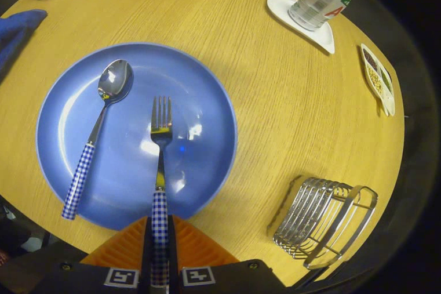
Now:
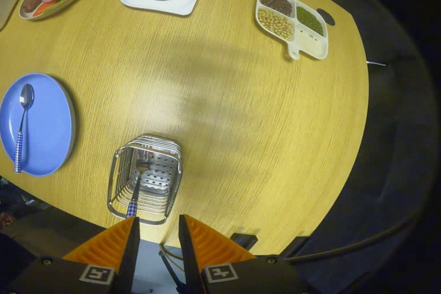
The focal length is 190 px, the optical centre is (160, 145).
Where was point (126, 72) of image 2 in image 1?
[290, 95]
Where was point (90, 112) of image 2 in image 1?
[240, 137]
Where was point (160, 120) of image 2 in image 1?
[316, 162]
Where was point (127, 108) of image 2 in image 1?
[290, 141]
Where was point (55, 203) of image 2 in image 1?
hidden
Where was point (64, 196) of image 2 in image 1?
hidden
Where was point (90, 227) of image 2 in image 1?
hidden
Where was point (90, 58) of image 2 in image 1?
[243, 59]
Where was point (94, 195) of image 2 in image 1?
hidden
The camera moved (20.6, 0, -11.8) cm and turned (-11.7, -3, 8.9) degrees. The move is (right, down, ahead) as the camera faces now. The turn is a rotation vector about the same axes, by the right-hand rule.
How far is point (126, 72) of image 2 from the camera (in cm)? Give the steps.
In image 1: (290, 95)
Lens distortion: too large to triangulate
Depth by eye ≈ 27.6 cm
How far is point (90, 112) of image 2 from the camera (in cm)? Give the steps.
In image 1: (240, 137)
Lens distortion: too large to triangulate
Depth by eye ≈ 29.7 cm
